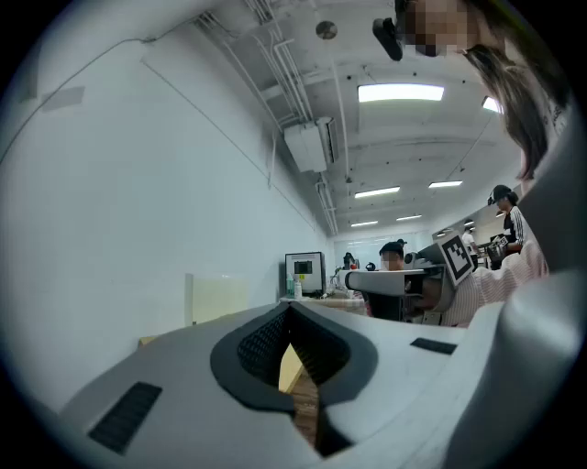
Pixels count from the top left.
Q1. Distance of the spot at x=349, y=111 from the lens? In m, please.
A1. about 1.661 metres

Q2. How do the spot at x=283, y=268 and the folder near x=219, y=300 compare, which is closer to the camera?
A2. the folder near x=219, y=300

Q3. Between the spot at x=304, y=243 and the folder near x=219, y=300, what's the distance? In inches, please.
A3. about 92.2 inches

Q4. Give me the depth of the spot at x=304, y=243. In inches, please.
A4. about 106.1 inches

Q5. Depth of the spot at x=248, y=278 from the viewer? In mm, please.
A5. about 1064 millimetres

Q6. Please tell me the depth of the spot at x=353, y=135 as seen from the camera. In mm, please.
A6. about 2158 millimetres

